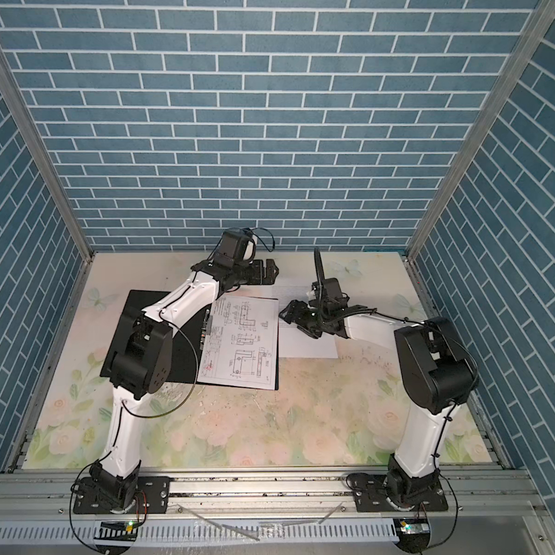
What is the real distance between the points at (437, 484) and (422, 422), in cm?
32.5
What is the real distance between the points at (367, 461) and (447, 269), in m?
0.652
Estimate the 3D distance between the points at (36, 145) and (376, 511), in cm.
123.6
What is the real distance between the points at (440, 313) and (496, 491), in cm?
52.2
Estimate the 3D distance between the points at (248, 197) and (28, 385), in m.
0.840
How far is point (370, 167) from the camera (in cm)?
102.1
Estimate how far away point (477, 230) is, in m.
0.943
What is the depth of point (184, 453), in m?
0.811
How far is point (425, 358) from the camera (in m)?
0.529
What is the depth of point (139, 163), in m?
1.001
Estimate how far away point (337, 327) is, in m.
0.759
